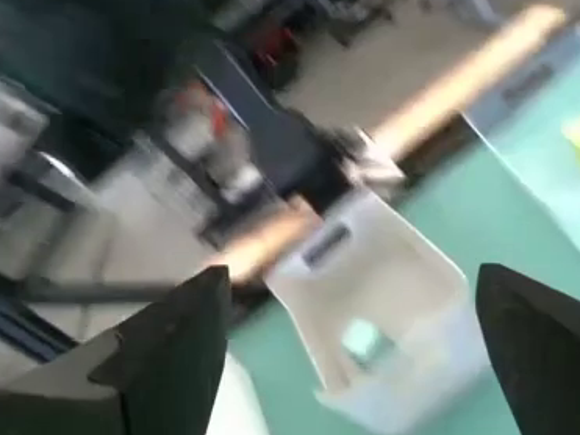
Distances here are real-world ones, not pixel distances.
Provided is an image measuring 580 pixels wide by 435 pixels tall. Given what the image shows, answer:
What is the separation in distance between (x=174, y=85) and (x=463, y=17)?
296.3cm

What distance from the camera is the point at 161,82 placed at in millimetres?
129

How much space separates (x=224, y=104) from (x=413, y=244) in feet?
0.783

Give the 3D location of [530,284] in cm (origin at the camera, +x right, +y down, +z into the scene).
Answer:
(4.5, 1.2, 9.3)

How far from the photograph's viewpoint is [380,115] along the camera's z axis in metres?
2.562

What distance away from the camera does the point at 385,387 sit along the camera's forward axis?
345mm

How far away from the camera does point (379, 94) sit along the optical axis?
2729 mm

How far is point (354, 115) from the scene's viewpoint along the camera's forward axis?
276.1cm

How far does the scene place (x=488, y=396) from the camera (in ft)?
1.172

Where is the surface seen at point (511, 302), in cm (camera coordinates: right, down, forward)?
(4.0, 1.5, 9.0)

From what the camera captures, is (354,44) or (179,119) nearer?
(179,119)

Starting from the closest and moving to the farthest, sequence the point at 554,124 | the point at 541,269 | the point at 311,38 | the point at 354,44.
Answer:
the point at 541,269 → the point at 554,124 → the point at 354,44 → the point at 311,38

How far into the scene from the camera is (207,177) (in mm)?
2701

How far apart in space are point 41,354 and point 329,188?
36.1 cm

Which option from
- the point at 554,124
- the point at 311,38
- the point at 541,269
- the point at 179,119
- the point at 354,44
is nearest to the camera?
the point at 541,269

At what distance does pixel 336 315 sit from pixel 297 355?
0.056 m

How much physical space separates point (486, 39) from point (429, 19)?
0.680 meters

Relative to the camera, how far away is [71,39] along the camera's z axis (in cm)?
12.0

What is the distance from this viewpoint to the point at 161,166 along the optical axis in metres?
2.608

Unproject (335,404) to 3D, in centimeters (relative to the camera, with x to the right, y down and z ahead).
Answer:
(3.1, 12.6, 34.5)

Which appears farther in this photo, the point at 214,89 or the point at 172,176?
the point at 172,176

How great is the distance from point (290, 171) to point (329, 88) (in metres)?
2.834

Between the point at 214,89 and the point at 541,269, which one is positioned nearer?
the point at 541,269
